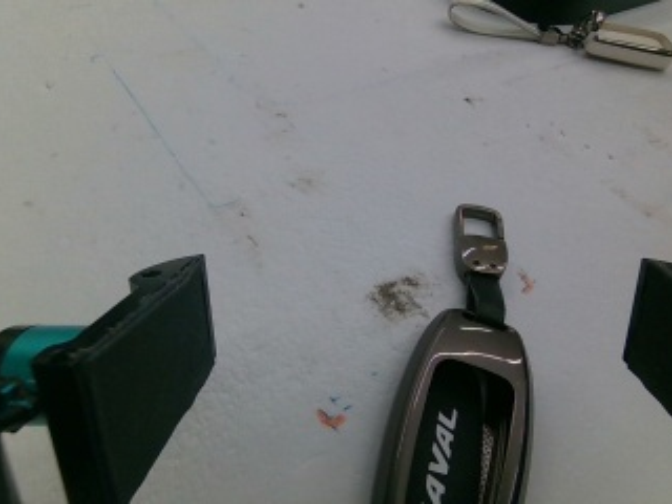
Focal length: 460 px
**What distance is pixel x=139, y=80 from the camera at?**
263 millimetres

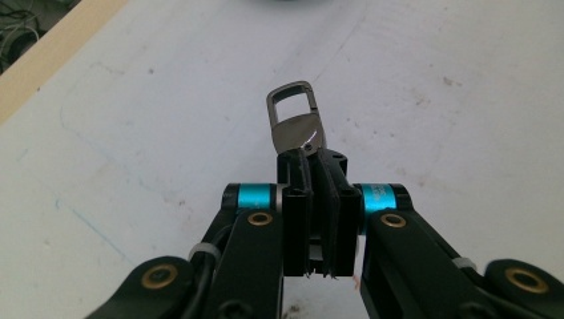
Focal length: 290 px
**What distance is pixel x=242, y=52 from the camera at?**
290 millimetres

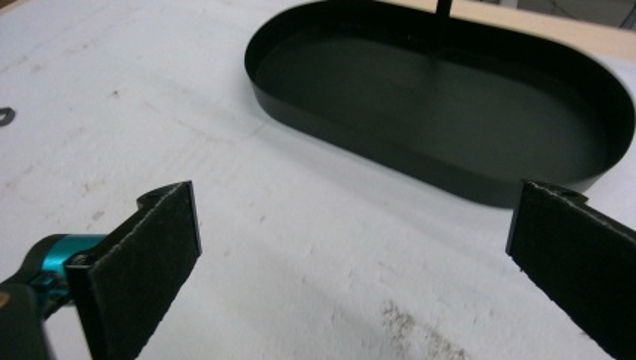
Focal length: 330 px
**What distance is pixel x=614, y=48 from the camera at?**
287 millimetres

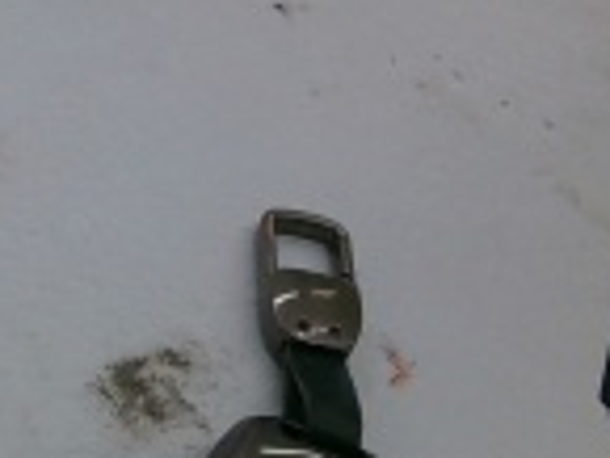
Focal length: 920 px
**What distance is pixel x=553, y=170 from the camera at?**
282 millimetres

